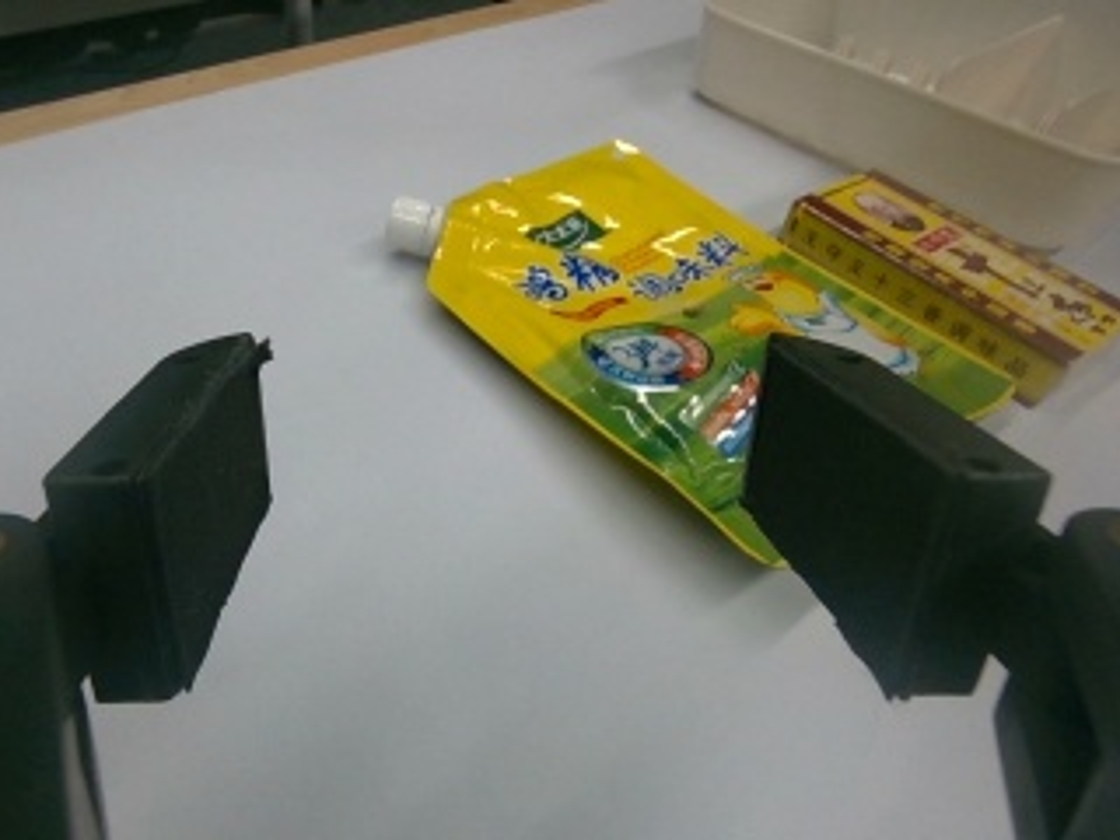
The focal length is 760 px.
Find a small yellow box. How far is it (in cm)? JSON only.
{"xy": [995, 299], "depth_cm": 28.3}
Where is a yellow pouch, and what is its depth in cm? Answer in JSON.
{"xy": [614, 281], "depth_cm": 29.5}
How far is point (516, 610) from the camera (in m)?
0.20
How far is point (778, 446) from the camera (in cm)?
10.1
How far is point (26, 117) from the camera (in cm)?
38.2
